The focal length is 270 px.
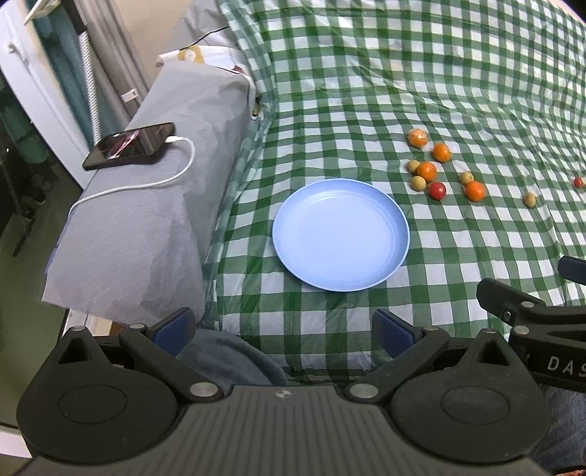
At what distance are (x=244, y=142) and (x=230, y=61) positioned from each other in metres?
0.238

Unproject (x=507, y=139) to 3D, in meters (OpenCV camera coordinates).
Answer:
(0.548, -0.260, 0.465)

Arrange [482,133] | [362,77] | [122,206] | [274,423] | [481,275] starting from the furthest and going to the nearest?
[362,77], [482,133], [481,275], [122,206], [274,423]

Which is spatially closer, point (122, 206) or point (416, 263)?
point (122, 206)

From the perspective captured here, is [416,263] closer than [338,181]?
Yes

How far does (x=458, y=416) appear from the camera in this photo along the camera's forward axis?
0.139 ft

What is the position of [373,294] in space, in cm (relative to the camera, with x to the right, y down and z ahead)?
(11.6, 6.7, 34.6)

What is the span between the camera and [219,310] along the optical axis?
0.359 meters

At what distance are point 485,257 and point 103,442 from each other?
0.462 m

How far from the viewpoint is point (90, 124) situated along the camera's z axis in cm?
66.7

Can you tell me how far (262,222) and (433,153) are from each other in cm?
36.6

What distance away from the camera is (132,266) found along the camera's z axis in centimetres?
25.8

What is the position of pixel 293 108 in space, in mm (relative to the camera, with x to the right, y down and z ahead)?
(19, -329, 603)

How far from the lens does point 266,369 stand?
0.315 m

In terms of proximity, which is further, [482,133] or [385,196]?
[482,133]

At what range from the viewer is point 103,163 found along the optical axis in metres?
0.317

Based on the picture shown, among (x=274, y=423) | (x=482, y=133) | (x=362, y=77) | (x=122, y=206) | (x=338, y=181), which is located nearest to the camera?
(x=274, y=423)

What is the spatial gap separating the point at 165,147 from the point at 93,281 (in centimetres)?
20.2

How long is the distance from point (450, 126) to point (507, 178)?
0.186 metres

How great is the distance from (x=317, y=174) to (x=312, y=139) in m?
0.118

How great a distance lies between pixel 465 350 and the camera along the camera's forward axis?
7.7cm

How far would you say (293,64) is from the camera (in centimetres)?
56.1

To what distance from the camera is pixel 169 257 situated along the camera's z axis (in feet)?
0.972
